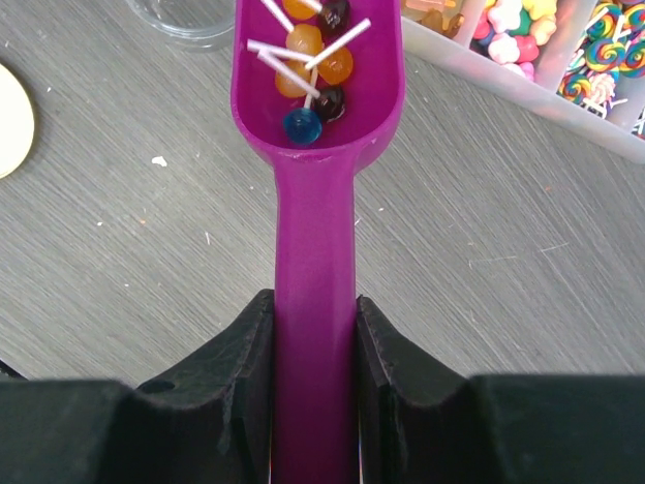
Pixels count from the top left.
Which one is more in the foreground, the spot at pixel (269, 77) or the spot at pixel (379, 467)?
The spot at pixel (379, 467)
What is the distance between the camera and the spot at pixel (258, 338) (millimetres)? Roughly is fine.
98 mm
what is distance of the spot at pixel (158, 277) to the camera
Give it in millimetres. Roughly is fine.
341 mm
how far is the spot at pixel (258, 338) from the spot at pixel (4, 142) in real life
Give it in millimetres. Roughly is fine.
294 mm
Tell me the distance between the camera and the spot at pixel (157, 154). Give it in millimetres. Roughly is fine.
320 mm
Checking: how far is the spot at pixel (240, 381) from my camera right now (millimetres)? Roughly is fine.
74 mm
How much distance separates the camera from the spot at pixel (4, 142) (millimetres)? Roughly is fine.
297 mm
